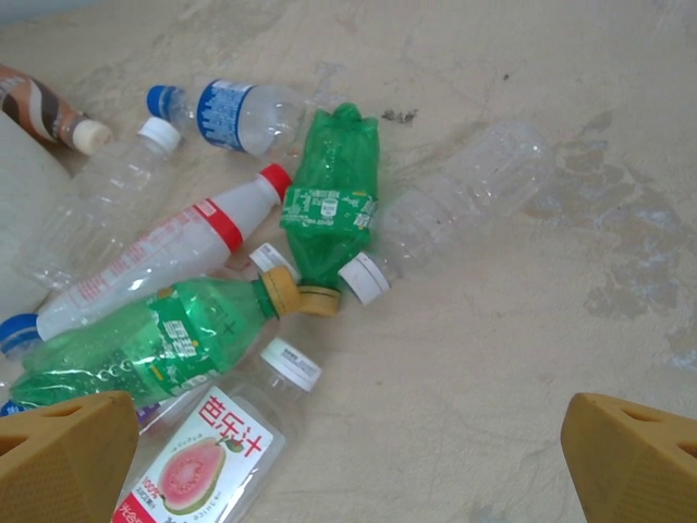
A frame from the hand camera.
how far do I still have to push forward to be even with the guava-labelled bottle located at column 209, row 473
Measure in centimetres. Around 9.4 centimetres.
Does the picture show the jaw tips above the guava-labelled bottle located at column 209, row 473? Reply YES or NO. YES.
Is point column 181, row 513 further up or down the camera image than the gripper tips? Down.
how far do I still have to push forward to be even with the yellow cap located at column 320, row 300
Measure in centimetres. Around 18.3 centimetres.
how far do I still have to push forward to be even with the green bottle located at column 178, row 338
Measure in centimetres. Around 11.8 centimetres.
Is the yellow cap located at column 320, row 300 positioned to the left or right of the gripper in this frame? Left.
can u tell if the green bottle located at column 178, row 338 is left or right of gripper Left.
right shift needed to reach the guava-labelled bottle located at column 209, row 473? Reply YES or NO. NO.
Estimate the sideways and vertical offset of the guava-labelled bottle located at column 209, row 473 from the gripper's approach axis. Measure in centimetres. Left by 8.0 centimetres / down by 14.8 centimetres.
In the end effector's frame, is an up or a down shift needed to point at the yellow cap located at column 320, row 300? Down.
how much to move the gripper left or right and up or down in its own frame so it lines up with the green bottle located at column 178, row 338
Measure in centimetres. Left by 9.3 centimetres / down by 7.0 centimetres.
